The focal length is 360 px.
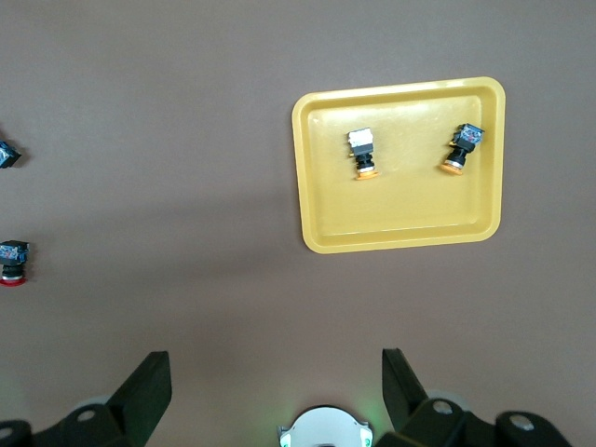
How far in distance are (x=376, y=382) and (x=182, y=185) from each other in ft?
1.728

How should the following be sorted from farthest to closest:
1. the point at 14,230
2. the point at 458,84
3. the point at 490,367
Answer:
the point at 490,367, the point at 14,230, the point at 458,84

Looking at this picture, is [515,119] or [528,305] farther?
[528,305]

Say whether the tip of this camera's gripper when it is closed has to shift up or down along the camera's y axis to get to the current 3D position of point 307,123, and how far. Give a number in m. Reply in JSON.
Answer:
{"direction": "up", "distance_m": 0.226}

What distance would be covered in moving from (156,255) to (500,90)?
0.637 meters

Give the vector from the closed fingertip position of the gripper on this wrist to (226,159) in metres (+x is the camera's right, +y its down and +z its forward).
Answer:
(-0.114, -0.170, 0.447)

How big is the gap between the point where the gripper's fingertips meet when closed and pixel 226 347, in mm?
578

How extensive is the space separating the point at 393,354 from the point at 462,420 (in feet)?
0.134

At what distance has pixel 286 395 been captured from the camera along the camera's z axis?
28.37 inches

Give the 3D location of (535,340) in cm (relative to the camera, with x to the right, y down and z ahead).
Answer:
(44.7, 22.0, 68.0)

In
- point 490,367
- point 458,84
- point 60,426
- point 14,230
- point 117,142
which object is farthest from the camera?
point 490,367

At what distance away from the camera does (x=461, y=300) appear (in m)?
0.664

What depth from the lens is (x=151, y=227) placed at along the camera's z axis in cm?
64.2

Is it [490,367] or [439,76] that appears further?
[490,367]

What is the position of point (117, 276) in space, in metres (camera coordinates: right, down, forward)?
(-0.339, 0.095, 0.665)

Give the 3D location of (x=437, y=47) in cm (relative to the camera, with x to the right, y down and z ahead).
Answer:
(21.5, -27.8, 56.2)

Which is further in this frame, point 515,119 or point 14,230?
point 14,230

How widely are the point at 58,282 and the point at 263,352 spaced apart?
1.339 feet

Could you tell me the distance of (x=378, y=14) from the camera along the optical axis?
55.2 cm

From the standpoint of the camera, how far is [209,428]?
74.5 cm

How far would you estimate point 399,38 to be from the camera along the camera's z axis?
56.0cm

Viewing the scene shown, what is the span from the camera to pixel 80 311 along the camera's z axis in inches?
26.95

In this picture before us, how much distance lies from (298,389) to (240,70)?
1.972 feet

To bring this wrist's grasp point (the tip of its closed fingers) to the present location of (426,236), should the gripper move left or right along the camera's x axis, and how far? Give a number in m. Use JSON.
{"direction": "right", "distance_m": 0.228}

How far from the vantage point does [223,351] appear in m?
0.699

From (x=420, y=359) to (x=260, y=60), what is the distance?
615 millimetres

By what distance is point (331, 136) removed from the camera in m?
0.599
